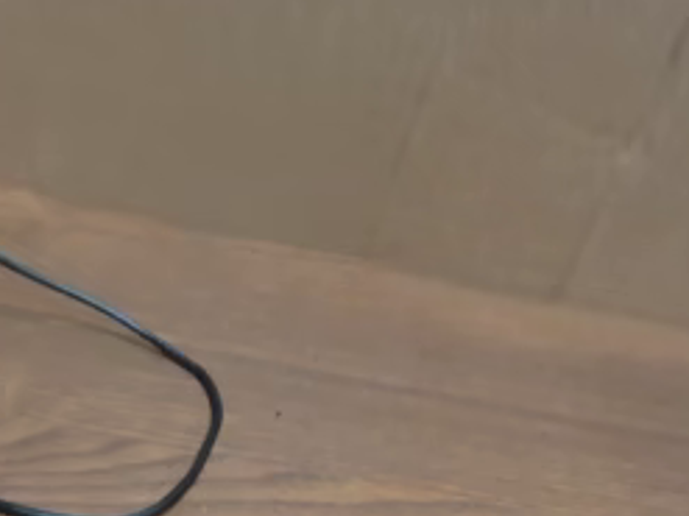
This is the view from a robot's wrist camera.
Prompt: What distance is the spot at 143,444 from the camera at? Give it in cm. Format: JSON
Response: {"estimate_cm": 38.6}

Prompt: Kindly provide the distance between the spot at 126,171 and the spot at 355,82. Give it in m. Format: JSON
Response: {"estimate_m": 0.158}

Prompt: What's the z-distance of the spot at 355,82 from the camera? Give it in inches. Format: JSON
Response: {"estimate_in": 23.4}

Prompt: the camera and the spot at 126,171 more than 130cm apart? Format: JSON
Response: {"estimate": false}

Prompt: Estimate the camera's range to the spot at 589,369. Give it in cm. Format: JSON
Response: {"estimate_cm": 59.2}

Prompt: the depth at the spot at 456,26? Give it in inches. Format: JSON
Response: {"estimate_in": 23.2}

